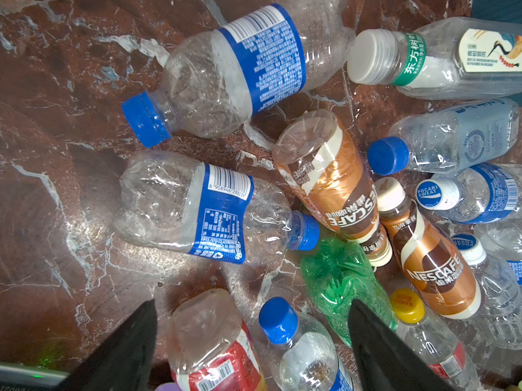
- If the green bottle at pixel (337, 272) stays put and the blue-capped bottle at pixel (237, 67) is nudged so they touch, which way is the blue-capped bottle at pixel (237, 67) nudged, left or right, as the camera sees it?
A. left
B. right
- B
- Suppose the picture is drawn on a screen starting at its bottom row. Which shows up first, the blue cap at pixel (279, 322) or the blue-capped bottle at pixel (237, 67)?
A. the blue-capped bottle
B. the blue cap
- B
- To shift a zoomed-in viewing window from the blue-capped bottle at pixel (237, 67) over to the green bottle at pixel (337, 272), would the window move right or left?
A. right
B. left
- A
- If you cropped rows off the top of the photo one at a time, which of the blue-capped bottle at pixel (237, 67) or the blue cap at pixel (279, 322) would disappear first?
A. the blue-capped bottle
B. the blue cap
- A
